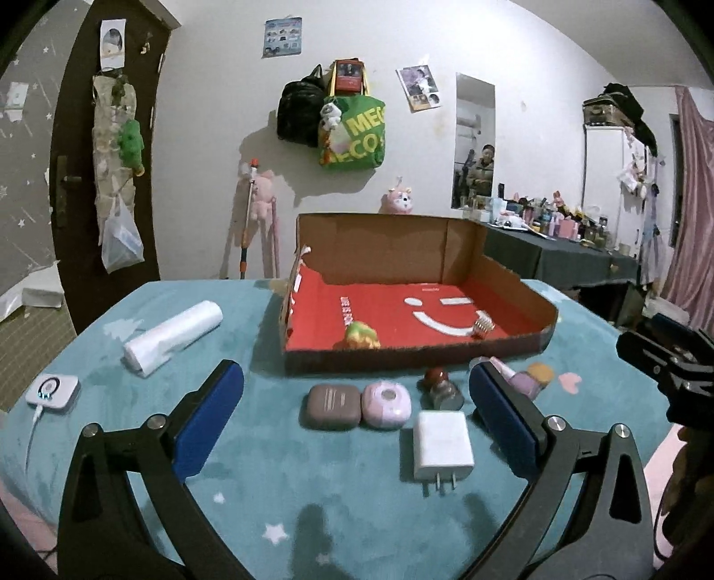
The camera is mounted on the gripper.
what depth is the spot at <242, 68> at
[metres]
1.042 metres
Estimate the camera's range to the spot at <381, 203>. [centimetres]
144.8 centimetres
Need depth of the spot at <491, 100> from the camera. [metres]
1.289 metres
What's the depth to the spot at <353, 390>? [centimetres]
24.4 centimetres
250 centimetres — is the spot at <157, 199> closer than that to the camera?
yes
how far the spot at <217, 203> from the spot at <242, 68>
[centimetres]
78.0 centimetres
